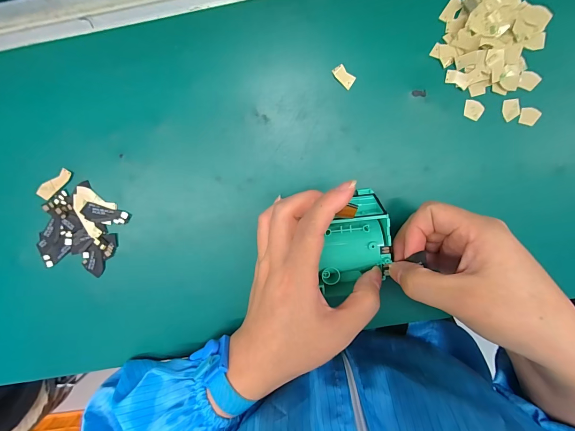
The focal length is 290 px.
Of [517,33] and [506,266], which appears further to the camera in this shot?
[517,33]

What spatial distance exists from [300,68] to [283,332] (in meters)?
0.21

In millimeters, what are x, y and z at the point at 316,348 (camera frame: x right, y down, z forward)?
(20, 92, 200)

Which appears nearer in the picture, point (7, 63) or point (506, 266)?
point (506, 266)

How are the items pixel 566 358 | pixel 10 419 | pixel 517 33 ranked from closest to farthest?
pixel 566 358, pixel 517 33, pixel 10 419

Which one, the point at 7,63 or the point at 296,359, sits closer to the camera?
the point at 296,359

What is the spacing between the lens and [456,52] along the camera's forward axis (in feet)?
0.78

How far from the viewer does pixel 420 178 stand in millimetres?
255

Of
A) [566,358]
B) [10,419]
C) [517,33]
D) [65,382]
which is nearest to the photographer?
[566,358]

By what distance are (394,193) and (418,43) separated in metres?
0.12

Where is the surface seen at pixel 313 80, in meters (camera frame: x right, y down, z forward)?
(0.022, -0.114, 0.244)

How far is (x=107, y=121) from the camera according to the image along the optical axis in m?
0.25

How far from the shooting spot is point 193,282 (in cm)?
27.3

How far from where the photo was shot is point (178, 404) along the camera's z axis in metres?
0.23

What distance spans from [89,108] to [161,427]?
10.34 inches

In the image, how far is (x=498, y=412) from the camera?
20.1 cm

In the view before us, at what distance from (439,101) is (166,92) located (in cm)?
23.0

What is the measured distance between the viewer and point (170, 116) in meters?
0.25

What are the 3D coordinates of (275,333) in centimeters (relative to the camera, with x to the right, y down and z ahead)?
(-0.8, 8.3, 20.6)

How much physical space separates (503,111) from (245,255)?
0.835 ft

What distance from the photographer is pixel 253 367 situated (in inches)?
8.41

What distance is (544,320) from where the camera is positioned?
0.17 meters

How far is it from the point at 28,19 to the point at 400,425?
1.382 ft
